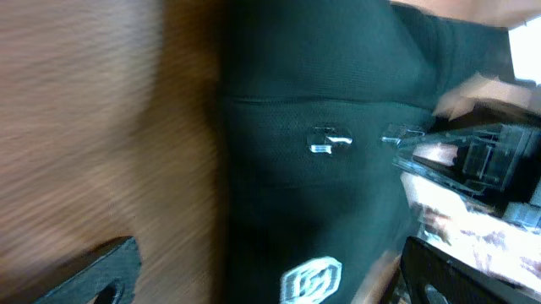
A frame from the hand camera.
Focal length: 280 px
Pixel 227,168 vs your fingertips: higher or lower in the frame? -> higher
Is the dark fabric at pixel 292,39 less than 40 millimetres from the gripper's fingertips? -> no
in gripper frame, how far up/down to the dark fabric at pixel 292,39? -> up: 66 millimetres
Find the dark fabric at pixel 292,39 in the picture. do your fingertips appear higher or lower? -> lower
